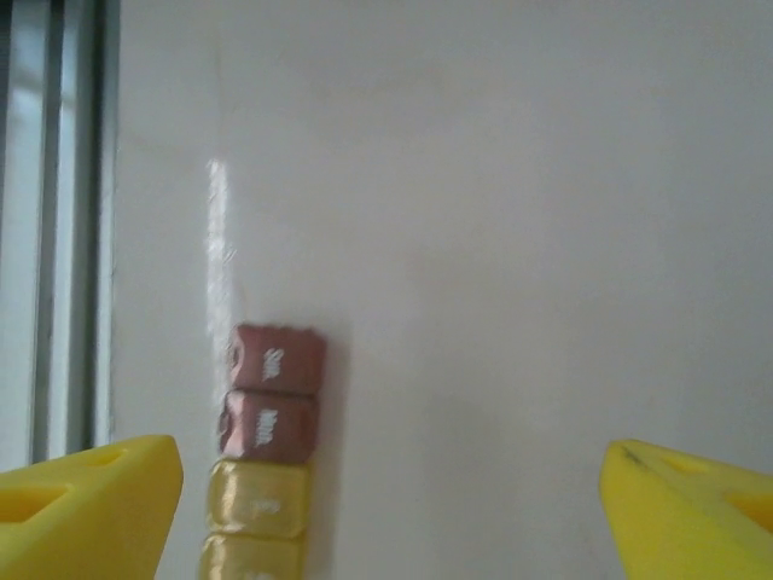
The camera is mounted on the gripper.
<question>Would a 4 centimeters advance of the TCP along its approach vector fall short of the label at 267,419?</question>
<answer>Yes.</answer>
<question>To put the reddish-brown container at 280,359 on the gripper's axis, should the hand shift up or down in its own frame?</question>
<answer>Down.</answer>
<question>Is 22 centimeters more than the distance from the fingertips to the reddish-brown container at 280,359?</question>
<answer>Yes.</answer>
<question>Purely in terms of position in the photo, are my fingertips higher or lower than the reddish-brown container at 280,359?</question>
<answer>Lower.</answer>
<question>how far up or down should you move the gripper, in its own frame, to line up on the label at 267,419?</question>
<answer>6.6 centimeters down.</answer>
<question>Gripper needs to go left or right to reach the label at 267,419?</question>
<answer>Left.</answer>
